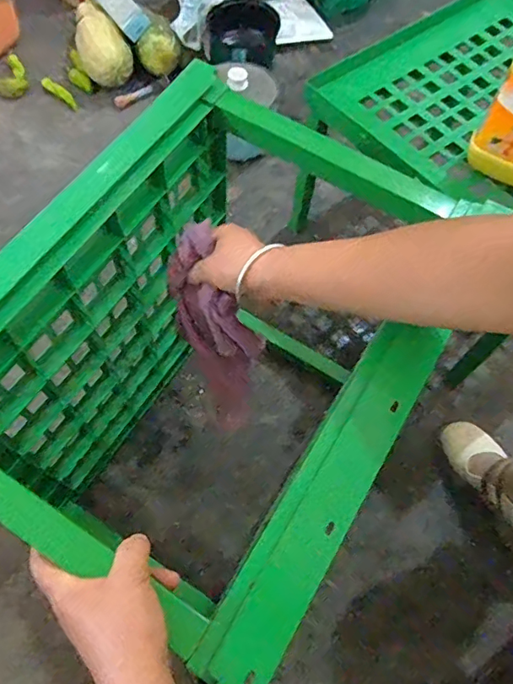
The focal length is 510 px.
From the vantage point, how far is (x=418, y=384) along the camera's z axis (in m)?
0.411

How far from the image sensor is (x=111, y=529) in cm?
81.1

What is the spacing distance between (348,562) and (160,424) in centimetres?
39.7

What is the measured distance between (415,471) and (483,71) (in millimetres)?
676

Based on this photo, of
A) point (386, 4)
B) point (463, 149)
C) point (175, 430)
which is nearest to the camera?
point (463, 149)

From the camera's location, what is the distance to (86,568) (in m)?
0.342

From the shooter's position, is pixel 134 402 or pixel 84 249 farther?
pixel 134 402

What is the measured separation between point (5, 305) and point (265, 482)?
1.803 feet

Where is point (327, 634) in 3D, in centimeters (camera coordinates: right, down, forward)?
(11.2, 47.1, 81.0)

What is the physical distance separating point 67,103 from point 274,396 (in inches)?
36.33

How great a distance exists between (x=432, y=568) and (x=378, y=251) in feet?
2.071

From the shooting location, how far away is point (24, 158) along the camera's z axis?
1.189 metres

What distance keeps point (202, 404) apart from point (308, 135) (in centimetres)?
51.8

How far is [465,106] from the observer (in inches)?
33.66

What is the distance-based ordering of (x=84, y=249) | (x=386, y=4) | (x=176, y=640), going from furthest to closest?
(x=386, y=4) → (x=84, y=249) → (x=176, y=640)

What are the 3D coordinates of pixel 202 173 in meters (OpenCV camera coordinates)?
(-0.069, -0.207, 0.634)

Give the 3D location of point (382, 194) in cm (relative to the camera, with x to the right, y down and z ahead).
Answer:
(12.8, -15.1, 54.0)

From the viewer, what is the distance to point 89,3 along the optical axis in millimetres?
1272

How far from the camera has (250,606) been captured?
356mm

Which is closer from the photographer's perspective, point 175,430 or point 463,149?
point 463,149

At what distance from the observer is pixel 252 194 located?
117.3 centimetres

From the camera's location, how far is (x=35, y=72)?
133.9 cm

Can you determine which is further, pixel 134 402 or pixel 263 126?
pixel 134 402
